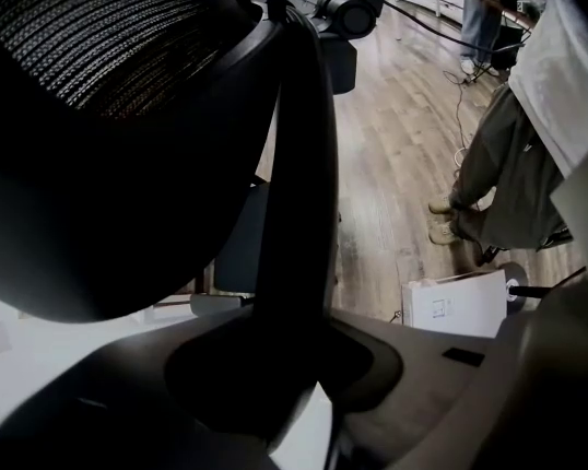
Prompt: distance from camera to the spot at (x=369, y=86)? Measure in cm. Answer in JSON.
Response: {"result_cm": 115.9}

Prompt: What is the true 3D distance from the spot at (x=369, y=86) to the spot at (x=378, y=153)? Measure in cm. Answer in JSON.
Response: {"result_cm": 83.0}

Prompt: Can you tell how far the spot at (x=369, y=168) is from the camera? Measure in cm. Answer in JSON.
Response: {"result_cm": 106.5}

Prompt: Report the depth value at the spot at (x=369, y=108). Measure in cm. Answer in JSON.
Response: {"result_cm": 112.9}

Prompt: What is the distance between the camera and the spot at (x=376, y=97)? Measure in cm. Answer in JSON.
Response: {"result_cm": 111.7}

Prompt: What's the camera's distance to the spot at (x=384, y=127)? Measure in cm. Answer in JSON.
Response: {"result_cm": 105.8}

